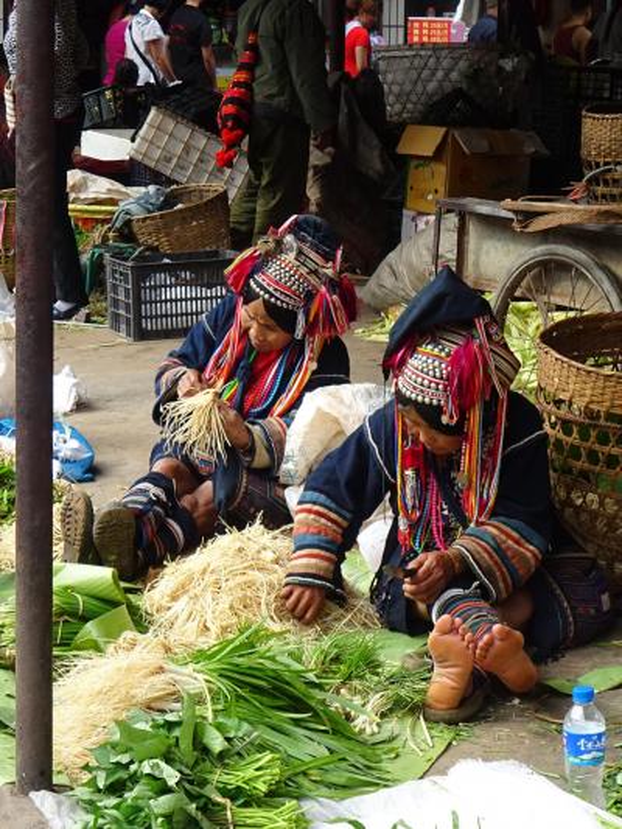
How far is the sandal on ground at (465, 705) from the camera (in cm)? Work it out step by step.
Endpoints: (425, 720), (487, 680)
Real span ~ 17.3 cm
Span in pixels = sqrt((487 - 425)**2 + (720 - 680)**2) = 74 px
Focal length ~ 2490 px
Depth = focal length * real span / span in pixels = 2490 * 17.3 / 74 = 582.1 cm
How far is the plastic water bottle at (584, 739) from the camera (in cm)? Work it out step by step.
Endpoints: (584, 684), (584, 800)
Real span ~ 23.9 cm
Span in pixels = 800 - 684 = 116 px
Depth = focal length * real span / span in pixels = 2490 * 23.9 / 116 = 513.0 cm
